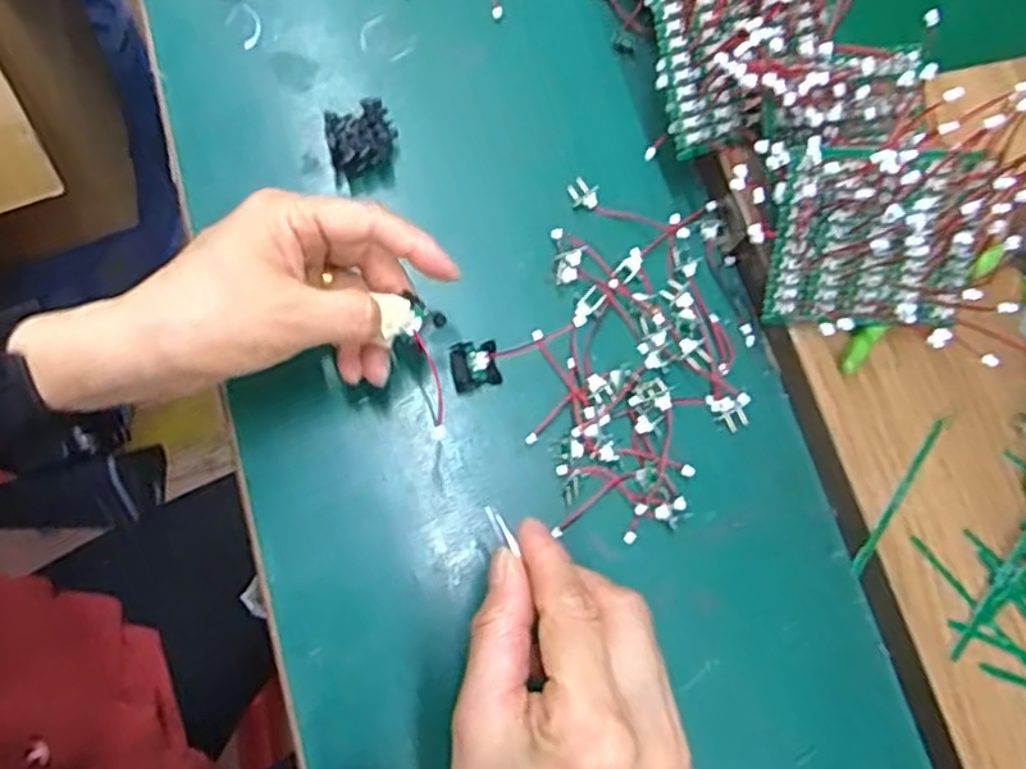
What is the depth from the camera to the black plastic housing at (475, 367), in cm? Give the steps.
Edges: (460, 342), (470, 393)
Actual size parallel to the image plane ≈ 2.4 cm
Size in pixels = √((470 - 460)² + (393 - 342)²) = 52 px
Focal length ≈ 810 px
Distance = focal length × actual size / size in pixels = 810 × 2.4 / 52 = 37.4 cm
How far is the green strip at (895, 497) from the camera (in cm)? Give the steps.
Edges: (942, 418), (854, 573)
Actual size parallel to the image plane ≈ 7.9 cm
Size in pixels = √((942 - 854)² + (573 - 418)²) = 178 px
Distance = focal length × actual size / size in pixels = 810 × 7.9 / 178 = 35.9 cm
